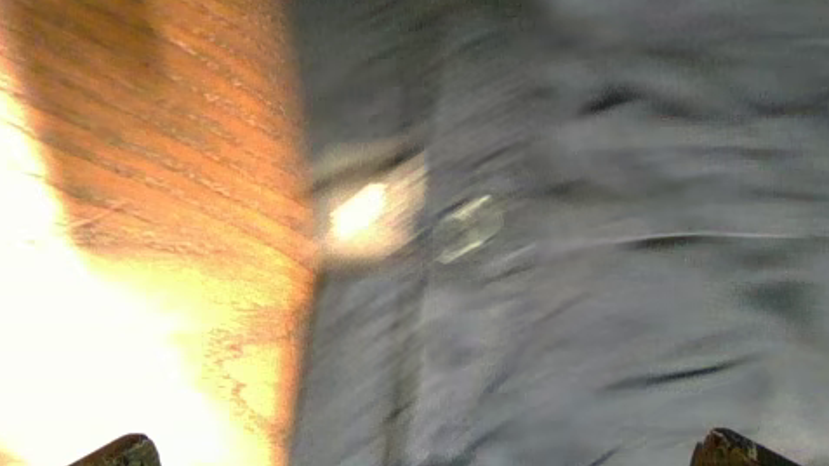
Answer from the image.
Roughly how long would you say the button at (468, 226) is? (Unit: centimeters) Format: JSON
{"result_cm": 2.8}
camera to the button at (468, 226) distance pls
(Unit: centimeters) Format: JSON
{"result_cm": 21.7}
